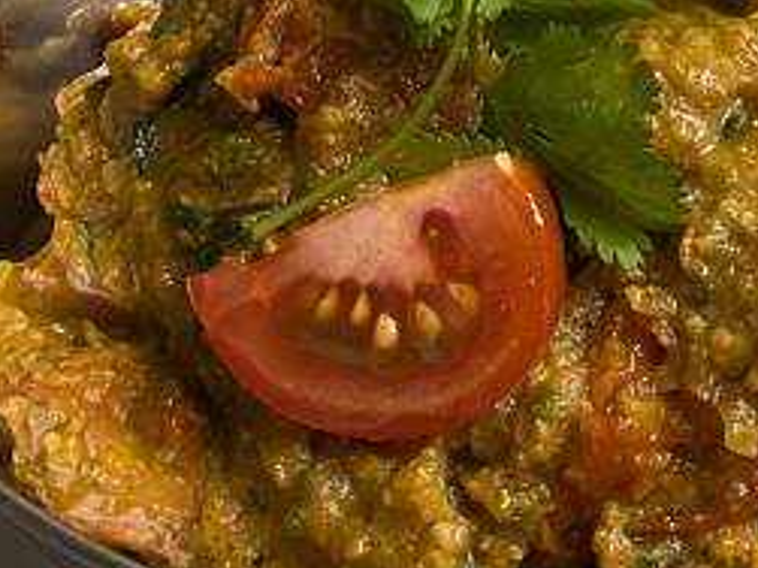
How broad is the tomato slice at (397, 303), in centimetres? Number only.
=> 2.8
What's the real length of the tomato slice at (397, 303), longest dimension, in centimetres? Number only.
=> 4.1
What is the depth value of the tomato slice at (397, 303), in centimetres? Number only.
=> 42.1
